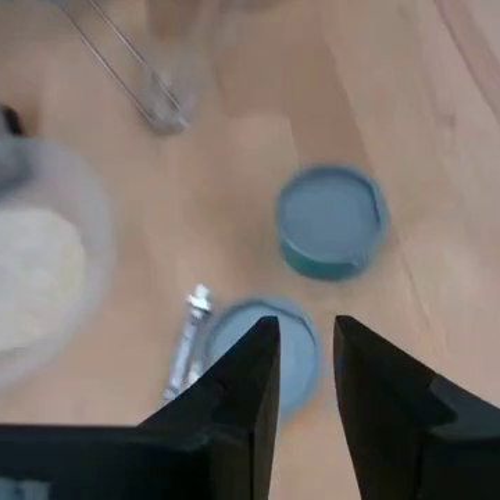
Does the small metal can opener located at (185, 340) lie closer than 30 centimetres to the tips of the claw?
Yes.
